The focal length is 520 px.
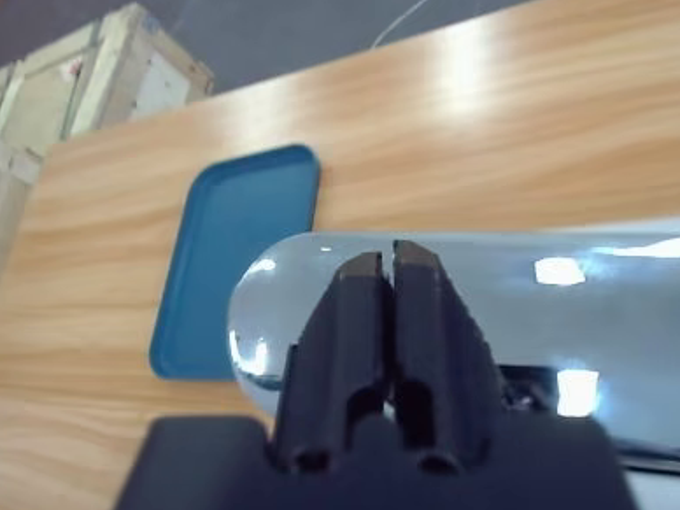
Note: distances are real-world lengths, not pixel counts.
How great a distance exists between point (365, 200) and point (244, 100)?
23.2 cm

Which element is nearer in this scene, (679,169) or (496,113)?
(679,169)

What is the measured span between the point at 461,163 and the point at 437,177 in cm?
2.3

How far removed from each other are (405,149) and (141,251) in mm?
324

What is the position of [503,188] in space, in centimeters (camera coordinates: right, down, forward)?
(12.6, -5.1, 39.6)

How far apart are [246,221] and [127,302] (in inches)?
6.63

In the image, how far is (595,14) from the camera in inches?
16.33

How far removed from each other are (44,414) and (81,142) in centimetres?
38.3

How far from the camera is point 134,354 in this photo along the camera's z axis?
0.540 metres

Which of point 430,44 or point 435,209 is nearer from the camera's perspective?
point 435,209

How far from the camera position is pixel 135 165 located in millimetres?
673

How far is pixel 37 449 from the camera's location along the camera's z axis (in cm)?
56.2

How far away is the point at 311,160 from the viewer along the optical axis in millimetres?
513

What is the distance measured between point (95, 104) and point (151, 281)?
0.806 m

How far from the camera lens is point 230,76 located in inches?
79.14

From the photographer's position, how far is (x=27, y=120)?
4.564ft

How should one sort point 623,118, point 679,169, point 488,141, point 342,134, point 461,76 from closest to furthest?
point 679,169, point 623,118, point 488,141, point 461,76, point 342,134

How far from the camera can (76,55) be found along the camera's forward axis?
1.385 metres

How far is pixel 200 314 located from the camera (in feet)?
1.675

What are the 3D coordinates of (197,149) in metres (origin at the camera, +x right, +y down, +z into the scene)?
(-0.163, -0.119, 0.621)

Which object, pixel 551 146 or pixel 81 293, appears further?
pixel 81 293

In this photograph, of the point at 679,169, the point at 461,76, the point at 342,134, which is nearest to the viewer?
the point at 679,169

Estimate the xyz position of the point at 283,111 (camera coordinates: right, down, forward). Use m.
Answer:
(-0.059, -0.151, 0.568)
